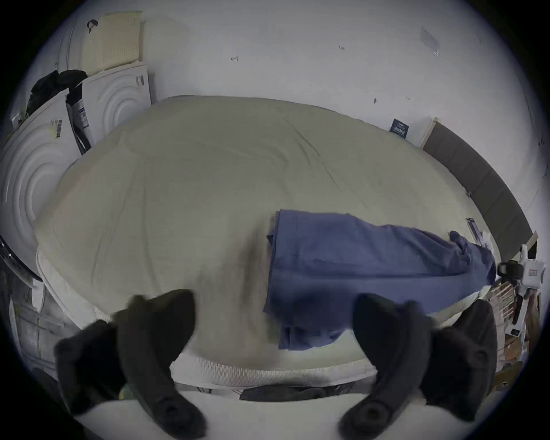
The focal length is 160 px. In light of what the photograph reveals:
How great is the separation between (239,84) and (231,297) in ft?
3.840

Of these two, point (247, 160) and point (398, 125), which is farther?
point (398, 125)

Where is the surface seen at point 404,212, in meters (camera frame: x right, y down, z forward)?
(0.287, -0.018, 0.285)

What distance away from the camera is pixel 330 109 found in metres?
0.907

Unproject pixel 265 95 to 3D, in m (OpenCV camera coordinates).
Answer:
(-0.063, -0.816, 0.857)

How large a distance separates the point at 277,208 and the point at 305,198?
0.170ft

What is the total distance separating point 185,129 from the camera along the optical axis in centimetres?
38.0

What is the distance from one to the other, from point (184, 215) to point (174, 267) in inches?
2.99

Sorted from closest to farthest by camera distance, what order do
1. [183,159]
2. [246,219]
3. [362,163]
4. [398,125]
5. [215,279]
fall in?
1. [215,279]
2. [246,219]
3. [183,159]
4. [362,163]
5. [398,125]

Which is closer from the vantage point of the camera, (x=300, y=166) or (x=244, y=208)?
(x=244, y=208)

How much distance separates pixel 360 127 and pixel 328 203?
0.755 metres

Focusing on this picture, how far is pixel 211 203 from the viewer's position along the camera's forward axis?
0.741ft

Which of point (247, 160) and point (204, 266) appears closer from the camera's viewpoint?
point (204, 266)

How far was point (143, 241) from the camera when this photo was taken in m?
0.171

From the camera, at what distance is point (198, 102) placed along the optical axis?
2.044 ft

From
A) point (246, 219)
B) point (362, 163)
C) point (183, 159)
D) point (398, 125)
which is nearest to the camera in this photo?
point (246, 219)

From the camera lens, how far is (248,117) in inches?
18.74

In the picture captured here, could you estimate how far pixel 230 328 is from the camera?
138mm

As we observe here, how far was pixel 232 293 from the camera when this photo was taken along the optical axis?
15.9 cm

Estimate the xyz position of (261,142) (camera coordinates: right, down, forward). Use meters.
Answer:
(-0.032, -0.186, 0.355)

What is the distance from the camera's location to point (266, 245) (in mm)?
199

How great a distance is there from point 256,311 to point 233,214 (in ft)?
0.422

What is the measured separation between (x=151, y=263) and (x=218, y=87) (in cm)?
116.0
